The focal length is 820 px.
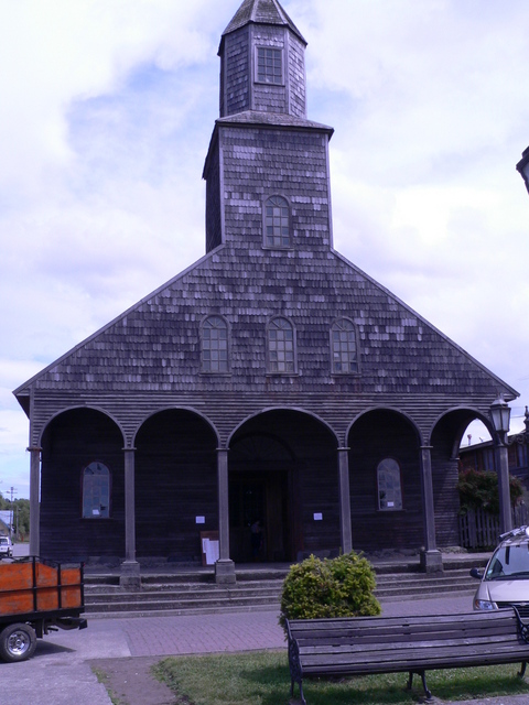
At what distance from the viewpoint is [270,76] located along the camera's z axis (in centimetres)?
2312

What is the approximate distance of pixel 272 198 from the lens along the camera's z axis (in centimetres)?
2153

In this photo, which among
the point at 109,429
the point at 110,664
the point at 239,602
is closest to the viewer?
the point at 110,664

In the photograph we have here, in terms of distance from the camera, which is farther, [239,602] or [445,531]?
[445,531]

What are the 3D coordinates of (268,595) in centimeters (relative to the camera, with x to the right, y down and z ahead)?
(8, 534, 1805)

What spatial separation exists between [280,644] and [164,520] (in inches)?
360

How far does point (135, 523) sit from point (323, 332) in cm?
658

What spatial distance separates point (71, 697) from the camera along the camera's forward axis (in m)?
8.80

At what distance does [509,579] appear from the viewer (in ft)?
38.2

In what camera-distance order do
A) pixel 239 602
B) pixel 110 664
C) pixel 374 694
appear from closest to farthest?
pixel 374 694 → pixel 110 664 → pixel 239 602

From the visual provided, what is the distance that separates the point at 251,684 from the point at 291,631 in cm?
120

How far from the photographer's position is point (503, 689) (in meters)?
8.66

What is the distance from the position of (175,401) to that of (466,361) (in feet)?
24.5

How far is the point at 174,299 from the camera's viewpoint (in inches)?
784

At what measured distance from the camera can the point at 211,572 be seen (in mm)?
18500

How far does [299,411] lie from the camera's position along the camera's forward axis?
1983 centimetres

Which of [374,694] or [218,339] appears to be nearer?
[374,694]

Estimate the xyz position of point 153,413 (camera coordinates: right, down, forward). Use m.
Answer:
(-2.56, 1.42, 19.00)

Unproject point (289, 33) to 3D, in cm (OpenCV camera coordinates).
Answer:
(71, -914, 2350)

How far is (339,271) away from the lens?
21078 millimetres

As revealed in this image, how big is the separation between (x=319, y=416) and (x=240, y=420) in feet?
6.27

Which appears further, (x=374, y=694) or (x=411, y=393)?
(x=411, y=393)

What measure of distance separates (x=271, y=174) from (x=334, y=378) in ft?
18.9
